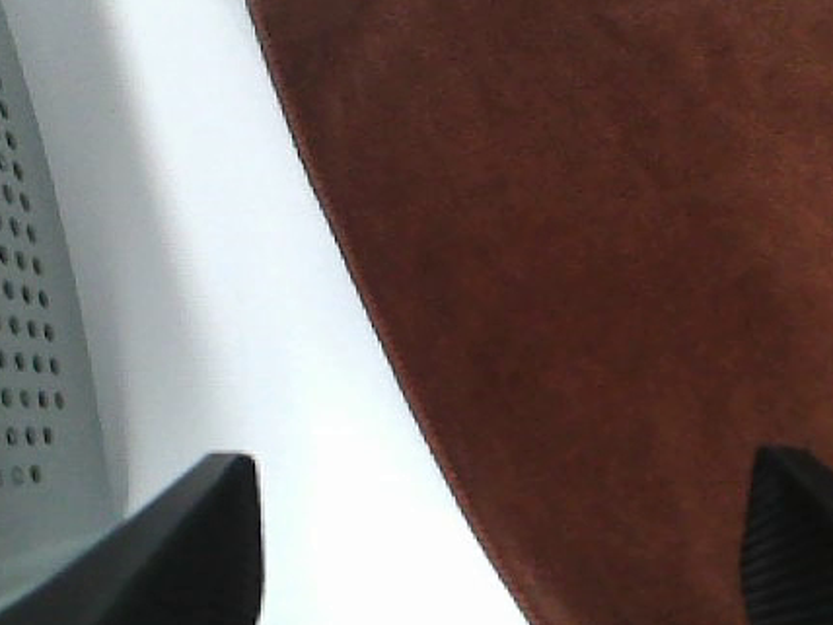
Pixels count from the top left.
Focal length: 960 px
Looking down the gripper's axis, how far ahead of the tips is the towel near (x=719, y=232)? 20.9 cm more.
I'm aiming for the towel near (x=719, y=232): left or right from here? Confirmed: right.
